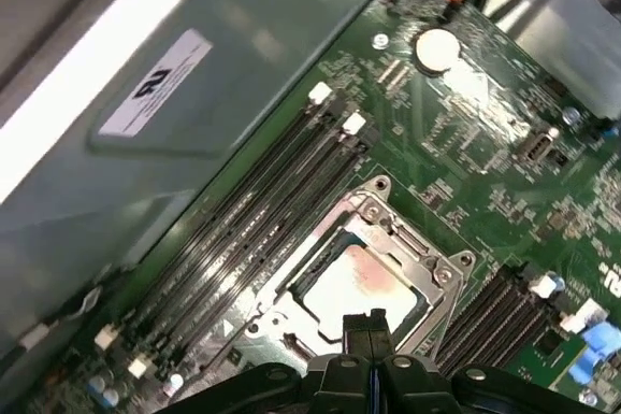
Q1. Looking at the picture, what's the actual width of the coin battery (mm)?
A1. 23 mm

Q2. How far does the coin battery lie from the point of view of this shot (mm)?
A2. 202 mm

